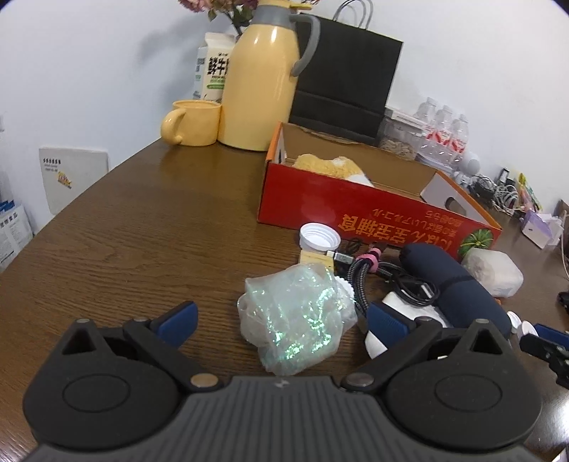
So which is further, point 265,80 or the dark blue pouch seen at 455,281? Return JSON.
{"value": "point 265,80"}
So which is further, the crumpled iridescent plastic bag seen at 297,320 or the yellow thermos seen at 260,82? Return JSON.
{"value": "yellow thermos"}
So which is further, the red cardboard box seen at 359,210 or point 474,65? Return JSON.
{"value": "point 474,65"}
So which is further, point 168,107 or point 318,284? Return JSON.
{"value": "point 168,107"}
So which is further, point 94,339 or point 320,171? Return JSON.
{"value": "point 320,171"}
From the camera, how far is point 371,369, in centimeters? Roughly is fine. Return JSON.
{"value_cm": 7}
